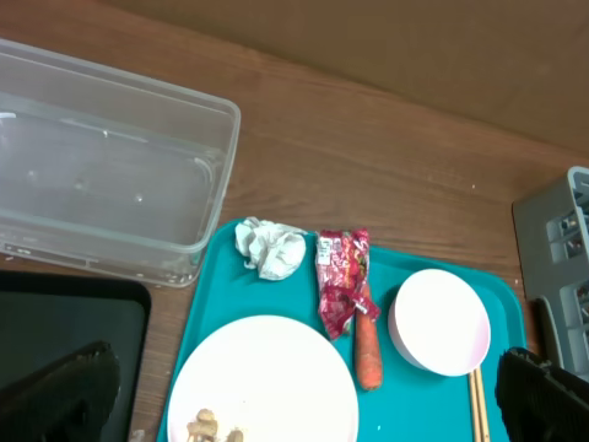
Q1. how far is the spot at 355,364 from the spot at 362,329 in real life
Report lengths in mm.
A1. About 39 mm

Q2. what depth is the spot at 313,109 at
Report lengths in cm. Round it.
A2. About 61 cm

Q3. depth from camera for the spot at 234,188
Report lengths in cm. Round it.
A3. About 52 cm

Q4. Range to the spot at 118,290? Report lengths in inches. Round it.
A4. About 17 in

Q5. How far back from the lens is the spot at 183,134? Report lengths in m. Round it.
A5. About 0.50 m

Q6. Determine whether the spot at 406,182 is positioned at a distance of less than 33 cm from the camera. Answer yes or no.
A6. No

